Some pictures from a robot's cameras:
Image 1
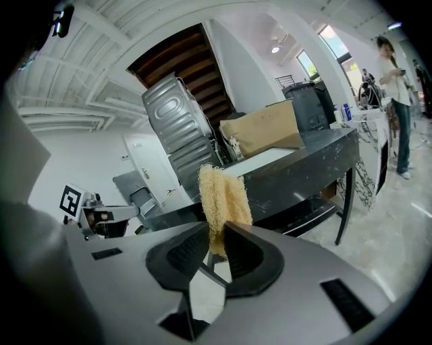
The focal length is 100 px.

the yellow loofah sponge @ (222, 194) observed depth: 108 millimetres
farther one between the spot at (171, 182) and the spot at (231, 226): the spot at (171, 182)
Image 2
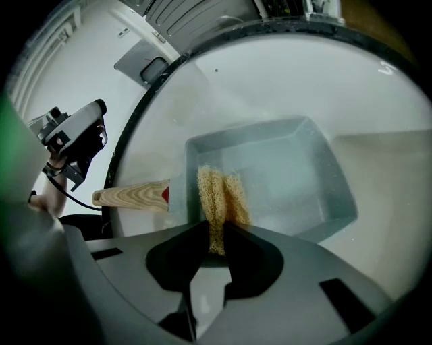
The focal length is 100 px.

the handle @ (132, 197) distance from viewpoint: 101 millimetres
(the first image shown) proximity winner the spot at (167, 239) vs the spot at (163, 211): the spot at (167, 239)
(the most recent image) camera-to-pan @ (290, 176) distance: 125 millimetres
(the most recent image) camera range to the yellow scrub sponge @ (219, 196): 107 millimetres
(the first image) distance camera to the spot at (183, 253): 65 millimetres
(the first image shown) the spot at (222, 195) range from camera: 108 millimetres
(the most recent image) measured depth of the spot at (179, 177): 118 millimetres
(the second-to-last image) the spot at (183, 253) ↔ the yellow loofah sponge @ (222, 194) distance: 67 millimetres
